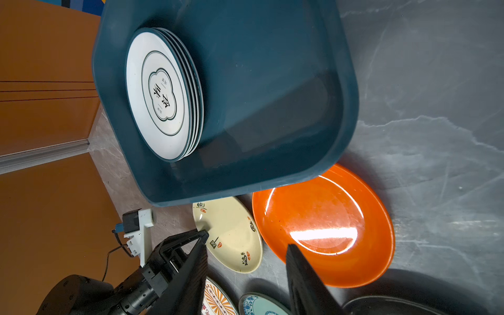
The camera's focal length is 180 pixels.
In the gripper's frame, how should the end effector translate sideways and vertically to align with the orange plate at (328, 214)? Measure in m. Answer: Right: 0.095 metres, down: 0.062 metres.
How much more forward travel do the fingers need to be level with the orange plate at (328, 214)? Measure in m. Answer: 0.087 metres.
